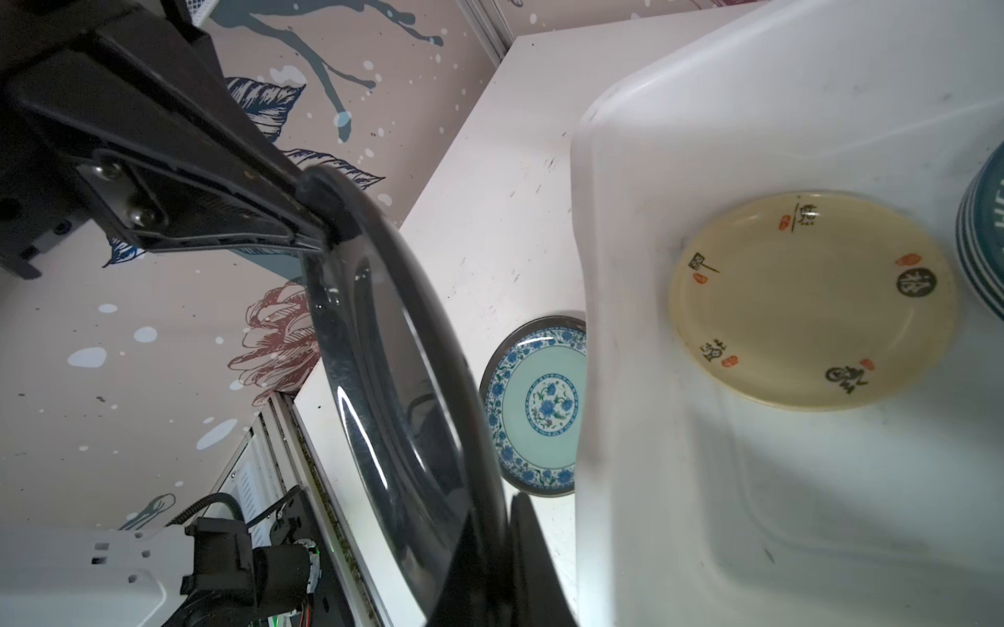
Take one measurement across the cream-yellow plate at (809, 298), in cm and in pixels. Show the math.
Actual size: about 14.8 cm
Edges: (812, 192), (812, 410)
Size in the image = 410 - 192 = 218 px
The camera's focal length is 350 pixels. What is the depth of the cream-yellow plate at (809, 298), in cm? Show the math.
Depth = focal length * actual size / size in the image = 350 * 14.8 / 218 = 23.8 cm
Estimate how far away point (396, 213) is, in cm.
66.6
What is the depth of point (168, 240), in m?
0.137
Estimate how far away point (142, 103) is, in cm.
10.6
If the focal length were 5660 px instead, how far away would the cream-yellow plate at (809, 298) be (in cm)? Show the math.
Depth = focal length * actual size / size in the image = 5660 * 14.8 / 218 = 384.3 cm
